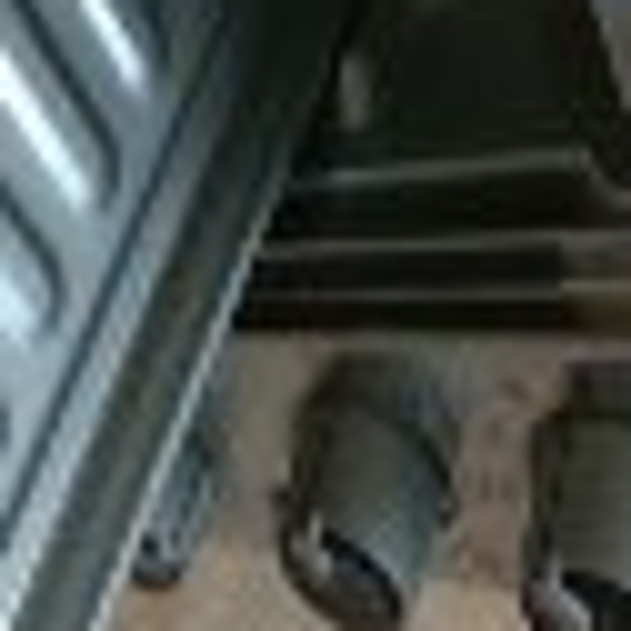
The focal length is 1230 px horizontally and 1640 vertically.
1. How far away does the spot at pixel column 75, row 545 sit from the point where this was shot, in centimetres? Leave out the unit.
22.5
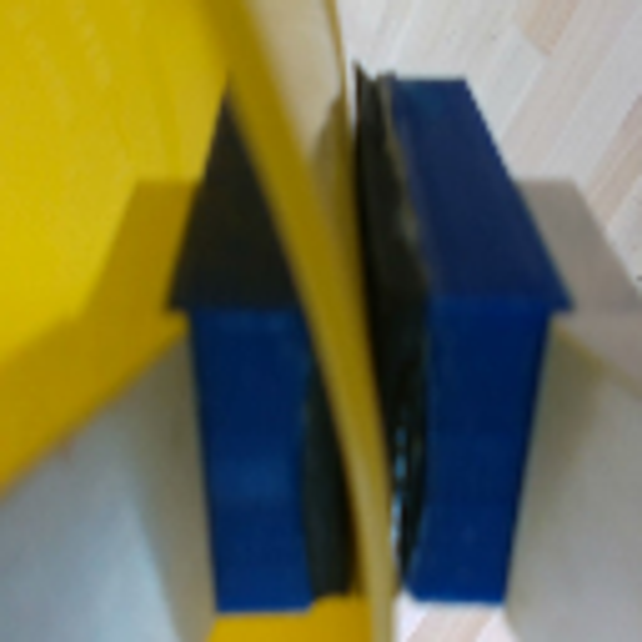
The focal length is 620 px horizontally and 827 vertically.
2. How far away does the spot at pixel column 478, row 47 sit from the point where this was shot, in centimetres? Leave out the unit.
34.5
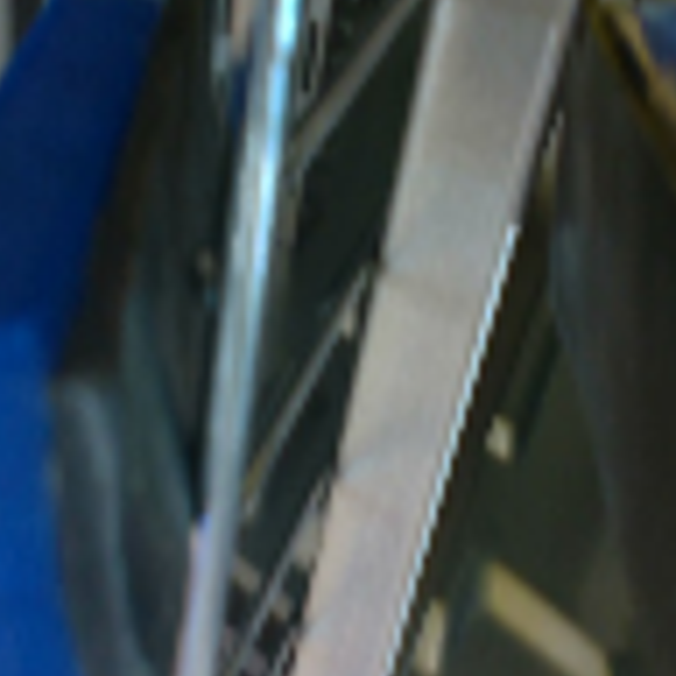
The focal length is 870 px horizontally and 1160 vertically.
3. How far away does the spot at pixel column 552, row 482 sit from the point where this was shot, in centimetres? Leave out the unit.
23.3
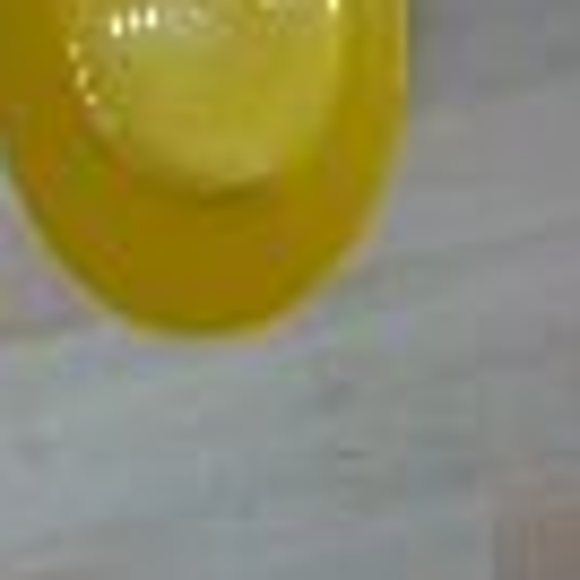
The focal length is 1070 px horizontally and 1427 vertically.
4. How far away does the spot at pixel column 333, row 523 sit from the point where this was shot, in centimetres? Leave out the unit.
38.4
